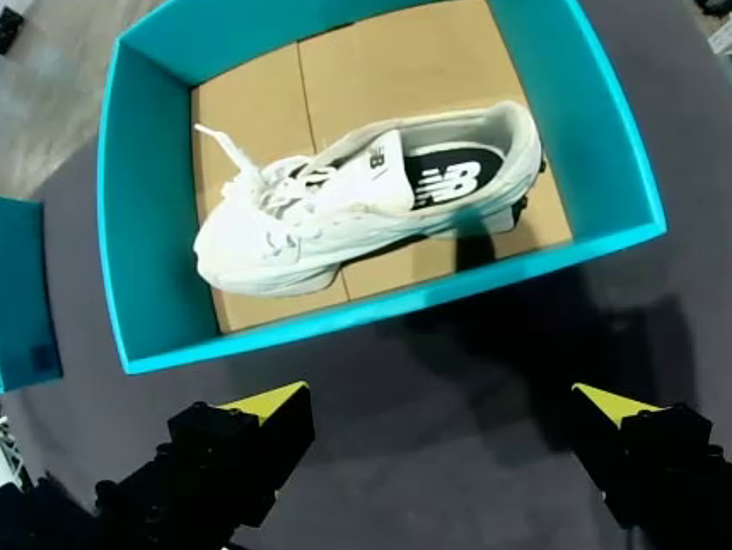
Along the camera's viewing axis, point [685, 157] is 0.255 m out.
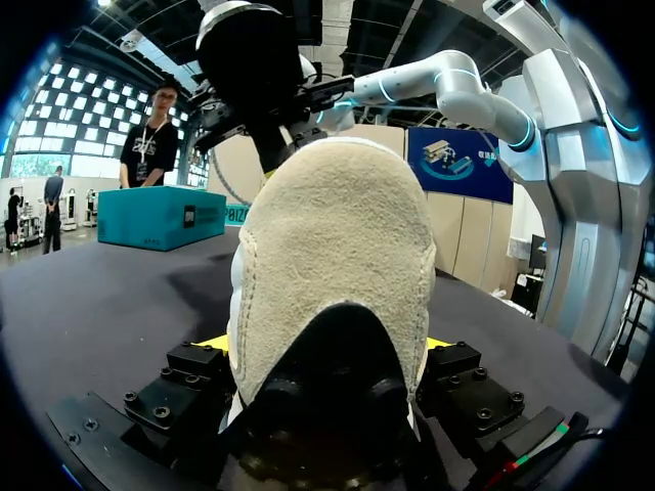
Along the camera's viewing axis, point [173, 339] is 0.128 m out.
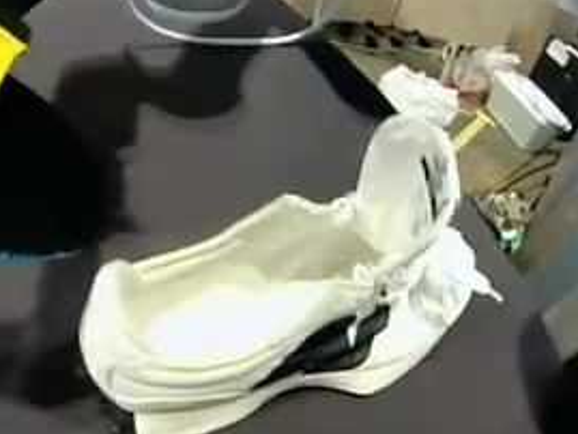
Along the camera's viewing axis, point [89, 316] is 0.190 m out.
